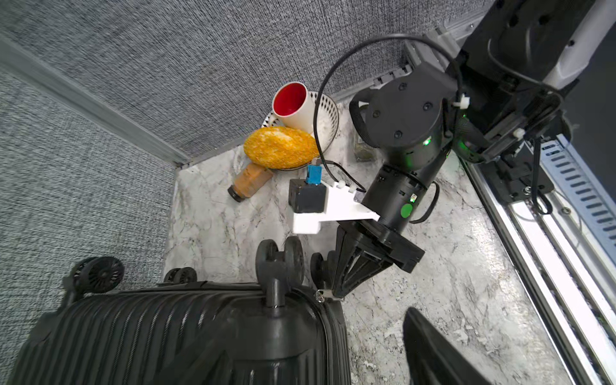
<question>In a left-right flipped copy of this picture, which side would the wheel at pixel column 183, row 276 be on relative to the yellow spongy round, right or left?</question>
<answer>Right.</answer>
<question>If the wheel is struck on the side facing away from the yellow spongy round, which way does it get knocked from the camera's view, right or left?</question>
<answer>Right.</answer>
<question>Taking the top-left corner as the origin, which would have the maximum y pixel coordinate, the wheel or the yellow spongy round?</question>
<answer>The wheel.</answer>
